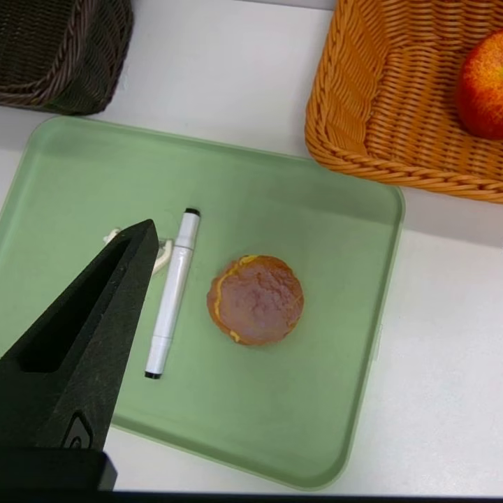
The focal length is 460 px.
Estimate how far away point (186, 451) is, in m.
0.379
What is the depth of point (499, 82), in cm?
32.7
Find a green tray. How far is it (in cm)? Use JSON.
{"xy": [251, 406], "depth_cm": 38.1}
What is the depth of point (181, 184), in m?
0.439
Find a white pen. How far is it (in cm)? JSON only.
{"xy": [183, 249], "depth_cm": 40.9}
